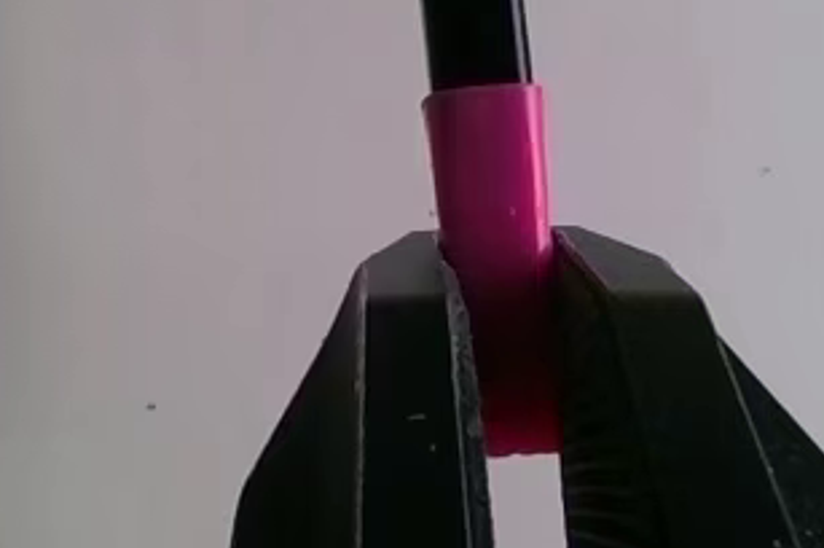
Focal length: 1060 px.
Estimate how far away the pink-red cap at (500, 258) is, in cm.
9.2
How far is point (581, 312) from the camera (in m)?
0.085
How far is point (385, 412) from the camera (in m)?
0.068
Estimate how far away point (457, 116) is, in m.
0.094
